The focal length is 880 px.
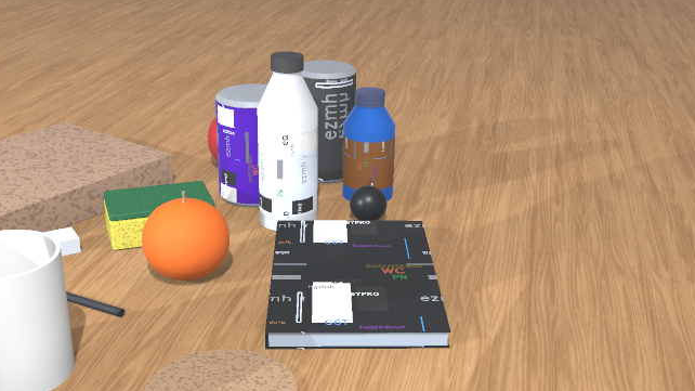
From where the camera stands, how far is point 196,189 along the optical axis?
0.84 meters

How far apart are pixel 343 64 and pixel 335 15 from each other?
2.973 ft

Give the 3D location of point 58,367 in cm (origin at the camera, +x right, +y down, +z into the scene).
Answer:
(-19.5, 11.6, 59.9)

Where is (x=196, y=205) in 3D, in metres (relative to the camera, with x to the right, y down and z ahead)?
(-0.124, 0.008, 0.727)

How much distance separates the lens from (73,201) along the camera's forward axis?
837mm

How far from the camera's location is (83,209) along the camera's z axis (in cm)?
85.0

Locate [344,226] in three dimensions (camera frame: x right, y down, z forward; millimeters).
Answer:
(-2, 29, 814)

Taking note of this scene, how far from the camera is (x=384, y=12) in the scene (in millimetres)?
1863

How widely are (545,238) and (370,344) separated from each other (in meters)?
0.26

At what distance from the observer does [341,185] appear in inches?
37.31

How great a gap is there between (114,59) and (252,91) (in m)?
0.64

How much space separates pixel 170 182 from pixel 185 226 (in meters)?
0.24

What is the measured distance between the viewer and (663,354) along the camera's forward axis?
2.123 ft

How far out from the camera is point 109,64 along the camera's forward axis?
1410 mm

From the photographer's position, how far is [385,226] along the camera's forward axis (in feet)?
2.68

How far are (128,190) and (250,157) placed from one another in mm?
120

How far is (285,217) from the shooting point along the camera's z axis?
831mm

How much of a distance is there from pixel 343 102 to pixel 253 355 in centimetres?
36.4
